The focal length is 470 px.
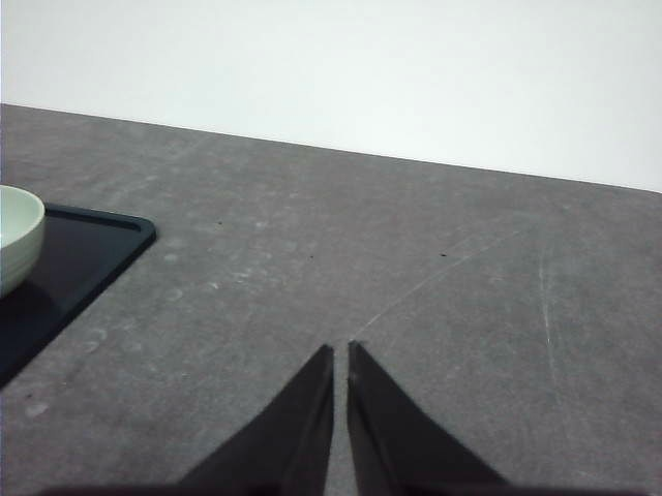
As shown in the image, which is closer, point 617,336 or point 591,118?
point 617,336

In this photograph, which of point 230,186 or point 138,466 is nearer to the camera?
point 138,466

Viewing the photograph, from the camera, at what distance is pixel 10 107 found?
71.8 cm

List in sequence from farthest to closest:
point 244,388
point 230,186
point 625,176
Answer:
1. point 625,176
2. point 230,186
3. point 244,388

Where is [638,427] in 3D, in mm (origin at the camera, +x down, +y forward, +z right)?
(114, 295, 188)

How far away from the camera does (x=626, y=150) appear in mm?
681

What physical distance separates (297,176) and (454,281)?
270 mm

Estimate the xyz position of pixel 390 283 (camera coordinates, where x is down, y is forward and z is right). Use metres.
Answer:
(0.032, 0.408, 0.044)

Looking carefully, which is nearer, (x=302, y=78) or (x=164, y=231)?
(x=164, y=231)

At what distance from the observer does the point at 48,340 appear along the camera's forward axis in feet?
0.991

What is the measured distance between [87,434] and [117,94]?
607 millimetres

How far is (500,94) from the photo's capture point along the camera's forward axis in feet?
2.173

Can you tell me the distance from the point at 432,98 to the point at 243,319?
1.544 feet

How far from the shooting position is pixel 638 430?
0.961 ft

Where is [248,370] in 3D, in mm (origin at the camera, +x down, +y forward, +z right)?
(80, 301, -59)

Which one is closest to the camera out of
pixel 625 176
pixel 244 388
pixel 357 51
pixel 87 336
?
pixel 244 388

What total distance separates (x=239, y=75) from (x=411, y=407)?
2.221 ft

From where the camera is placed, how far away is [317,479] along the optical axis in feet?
0.300

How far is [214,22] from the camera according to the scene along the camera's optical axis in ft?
2.147

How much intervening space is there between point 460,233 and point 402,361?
227 millimetres

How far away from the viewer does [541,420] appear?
0.959 feet

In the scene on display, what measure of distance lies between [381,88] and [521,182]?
9.63 inches

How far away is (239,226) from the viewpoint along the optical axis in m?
0.468
